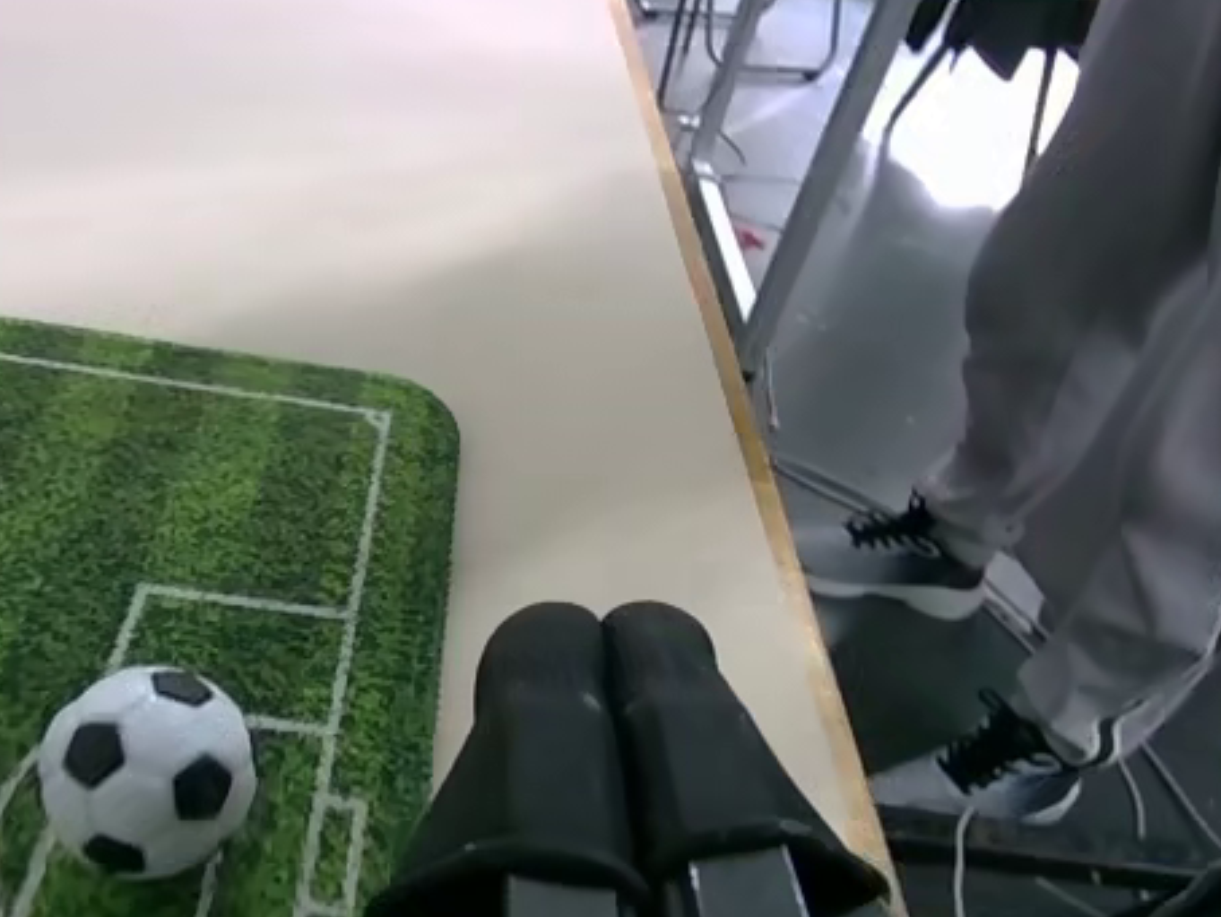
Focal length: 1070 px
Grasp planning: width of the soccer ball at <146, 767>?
My estimate is 2.5 cm.

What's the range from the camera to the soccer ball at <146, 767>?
It's about 12.2 cm away.

